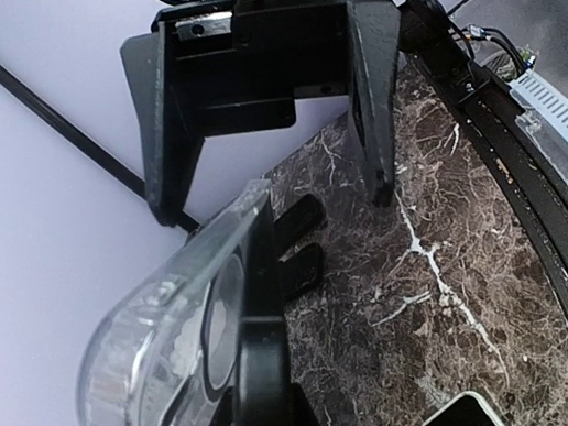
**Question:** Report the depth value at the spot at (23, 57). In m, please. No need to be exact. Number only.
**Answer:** 0.75

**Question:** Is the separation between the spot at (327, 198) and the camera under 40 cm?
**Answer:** No

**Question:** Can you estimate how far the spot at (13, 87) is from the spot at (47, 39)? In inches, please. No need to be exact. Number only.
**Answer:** 7

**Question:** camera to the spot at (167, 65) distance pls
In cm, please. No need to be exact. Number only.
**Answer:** 14

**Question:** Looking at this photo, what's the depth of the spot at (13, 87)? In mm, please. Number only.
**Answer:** 779

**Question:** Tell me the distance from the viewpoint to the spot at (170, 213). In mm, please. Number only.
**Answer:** 128

